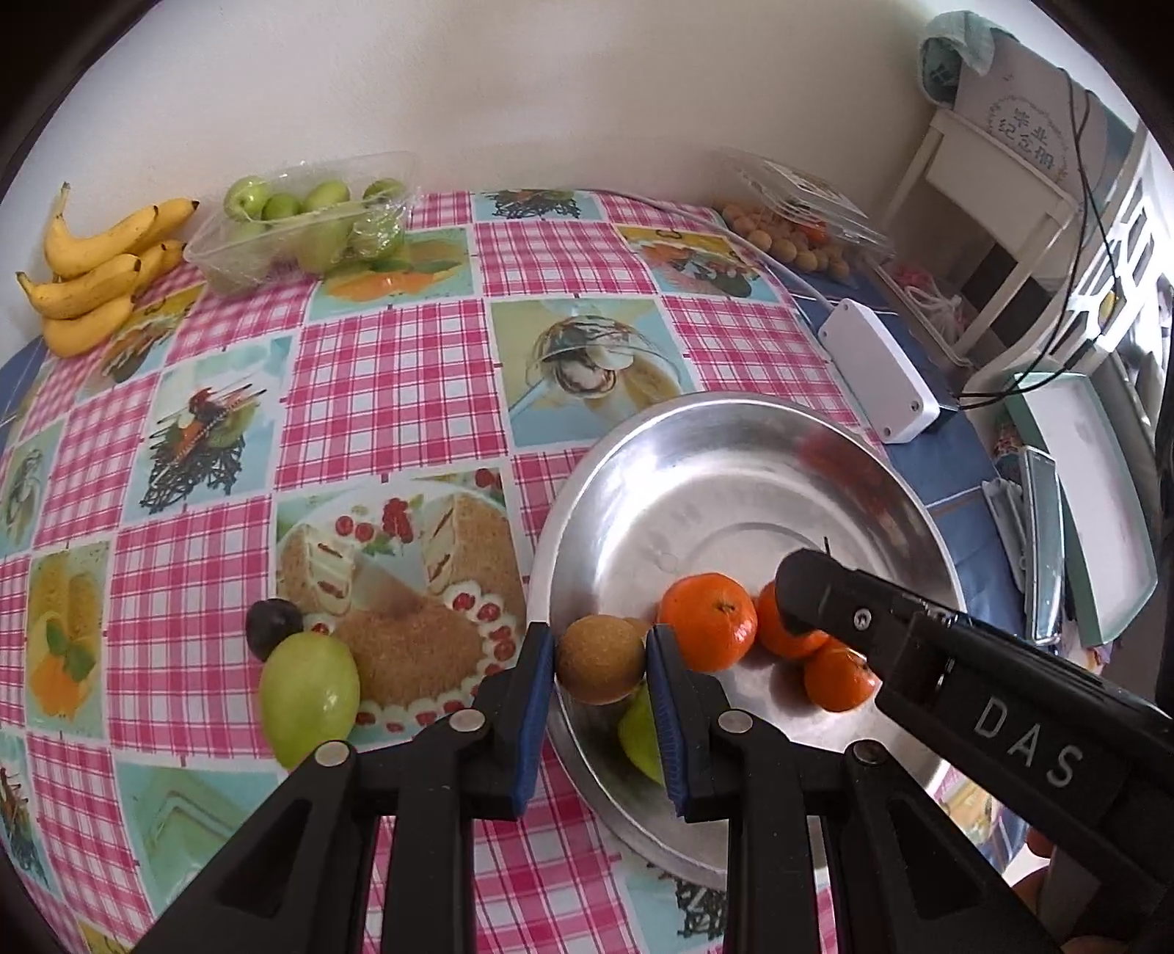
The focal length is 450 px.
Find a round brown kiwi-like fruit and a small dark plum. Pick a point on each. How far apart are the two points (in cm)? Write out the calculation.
Round brown kiwi-like fruit: at (600, 659), depth ≈ 11.3 cm
Small dark plum: at (272, 626), depth ≈ 13.8 cm
Gap across the image ≈ 12.6 cm
Depth gap = 13.8 - 11.3 = 2.5 cm
Total distance = √(gap across the image² + depth gap²) = √(12.6² + 2.5²) = 12.8 cm
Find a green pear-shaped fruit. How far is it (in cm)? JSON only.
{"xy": [640, 731], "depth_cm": 14.4}
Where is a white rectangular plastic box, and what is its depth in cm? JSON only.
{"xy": [881, 379], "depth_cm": 27.3}
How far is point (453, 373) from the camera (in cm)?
23.4
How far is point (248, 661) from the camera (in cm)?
14.7
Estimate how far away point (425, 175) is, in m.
0.32
